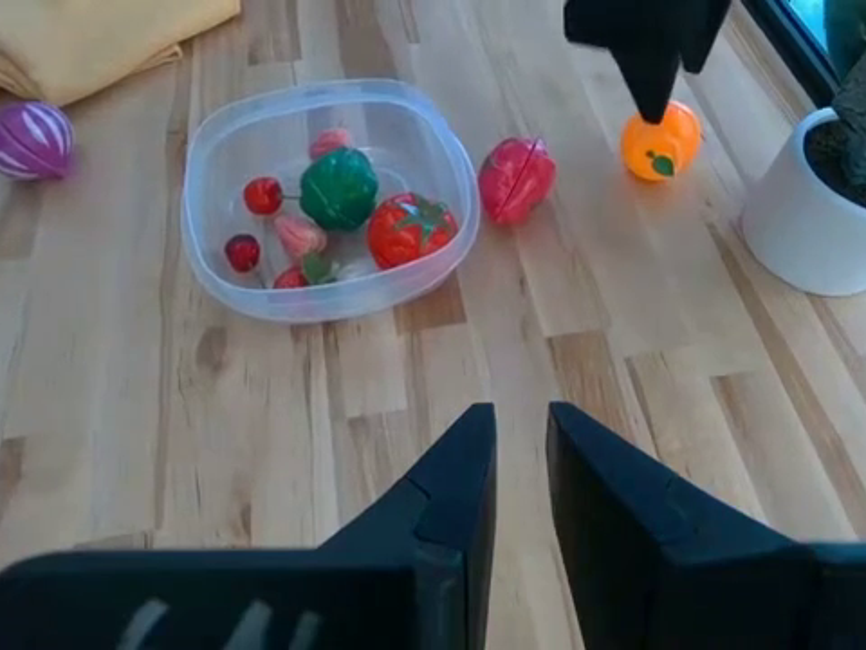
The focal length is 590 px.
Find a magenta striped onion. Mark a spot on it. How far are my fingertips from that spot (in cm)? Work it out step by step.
Where the fingertips would meet: at (528, 428), depth ~ 10.9 cm
Magenta striped onion: at (26, 134), depth ~ 38.5 cm
Ahead = object depth - fingertip depth = 38.5 - 10.9 = 27.6 cm
Right of the fingertips ~ -30.6 cm
Down from the fingertips ~ -14.7 cm
Total distance = sqrt(ahead**2 + right**2 + down**2) = sqrt(27.6**2 + (-30.6)**2 + (-14.7)**2) = 43.8 cm
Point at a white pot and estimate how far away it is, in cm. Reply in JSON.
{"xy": [829, 244], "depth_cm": 35.5}
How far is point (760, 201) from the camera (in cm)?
38.8
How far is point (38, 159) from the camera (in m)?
0.391
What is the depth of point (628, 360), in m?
0.363
